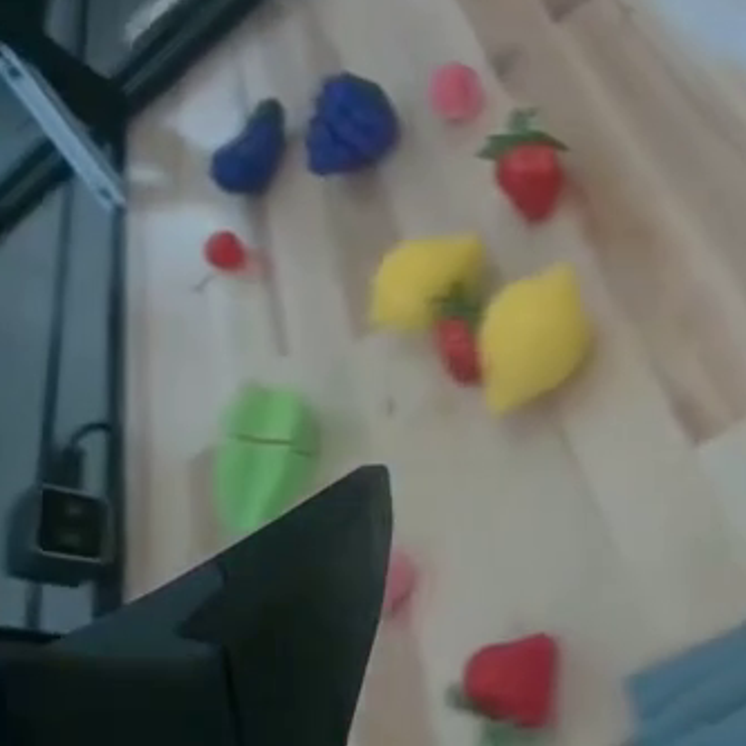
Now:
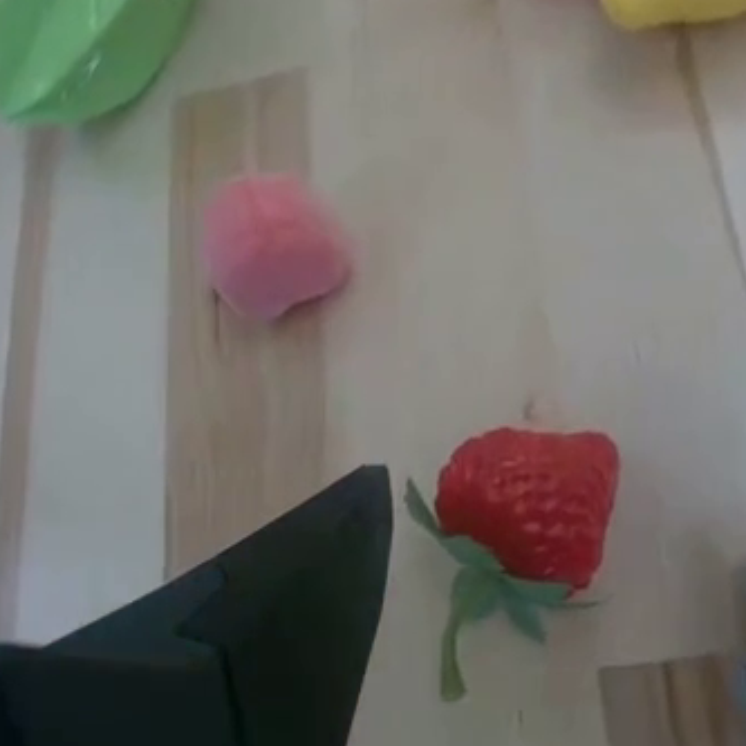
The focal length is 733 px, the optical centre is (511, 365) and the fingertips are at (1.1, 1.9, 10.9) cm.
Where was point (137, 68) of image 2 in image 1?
[295, 491]
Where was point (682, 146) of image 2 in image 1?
[558, 462]
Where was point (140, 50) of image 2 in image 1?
[296, 484]
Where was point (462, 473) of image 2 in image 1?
[467, 673]
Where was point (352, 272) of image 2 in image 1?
[419, 571]
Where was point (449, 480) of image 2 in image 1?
[468, 679]
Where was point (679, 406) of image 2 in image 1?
[584, 605]
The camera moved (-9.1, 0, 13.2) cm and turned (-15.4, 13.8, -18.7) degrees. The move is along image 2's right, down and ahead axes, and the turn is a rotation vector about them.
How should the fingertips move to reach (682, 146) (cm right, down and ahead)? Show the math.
In image 1: (558, 462)
Lens distortion: small
Without the rotation = (558, 462) rotated by (15.4, -13.8, 18.7) degrees = (380, 247)
Parallax in x = 380 - 682 = -302 px
Pixels from centre = 380 - 511 = -131 px
Depth = (focal length * move right - pixels from centre * move ahead) / parallax = (733 * (-9.1) - (-131) * 13.2) / (-302) = (-6670.3 - (-1729.2)) / (-302) = -4941.1 / (-302) = 16.4 cm
Right of the camera = (x - centre x) * depth / focal length = (682 - 511) * 16.4 / 733 = 3.8 cm
Down from the camera = (y - centre y) * depth / focal length = (146 - 365) * 16.4 / 733 = -4.9 cm
From the fingertips = (right, down, depth) - fingertips = (3.8, -4.9, 16.4) - (1.1, 1.9, 10.9) = (2.7, -6.8, 5.5) cm
Between the fingers? no
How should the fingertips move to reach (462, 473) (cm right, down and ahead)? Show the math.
In image 1: (467, 673)
Lens distortion: small
Without the rotation = (467, 673) rotated by (15.4, -13.8, 18.7) degrees = (229, 415)
Parallax in x = 229 - 462 = -233 px
Pixels from centre = 229 - 511 = -282 px
Depth = (focal length * move right - pixels from centre * move ahead) / parallax = (733 * (-9.1) - (-282) * 13.2) / (-233) = (-6670.3 - (-3722.4)) / (-233) = -2947.9 / (-233) = 12.7 cm
Right of the camera = (x - centre x) * depth / focal length = (462 - 511) * 12.7 / 733 = -0.8 cm
Down from the camera = (y - centre y) * depth / focal length = (473 - 365) * 12.7 / 733 = 1.9 cm
From the fingertips = (right, down, depth) - fingertips = (-0.8, 1.9, 12.7) - (1.1, 1.9, 10.9) = (-1.9, 0.0, 1.8) cm
Between the fingers? no
